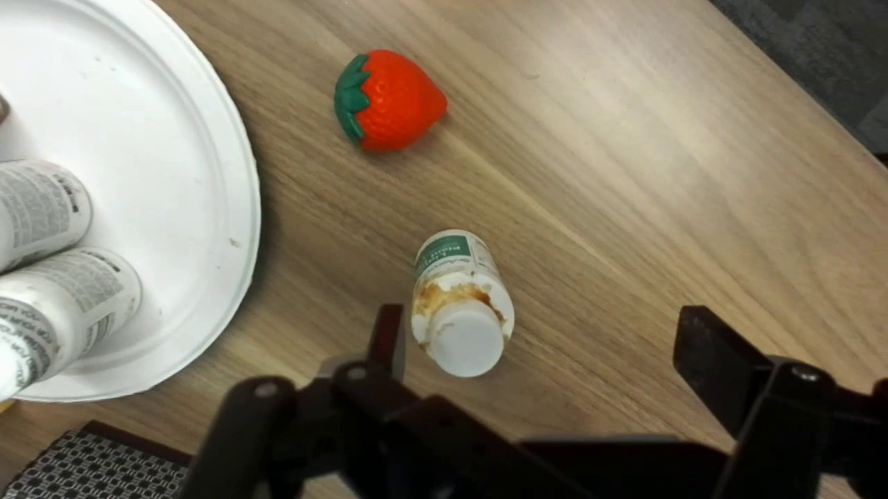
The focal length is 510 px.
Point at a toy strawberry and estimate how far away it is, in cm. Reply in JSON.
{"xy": [399, 101], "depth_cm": 21.2}
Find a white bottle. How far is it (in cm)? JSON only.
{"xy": [447, 267], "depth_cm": 20.8}
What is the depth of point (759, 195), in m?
0.272
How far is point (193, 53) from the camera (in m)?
0.223
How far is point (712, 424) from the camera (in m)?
0.310
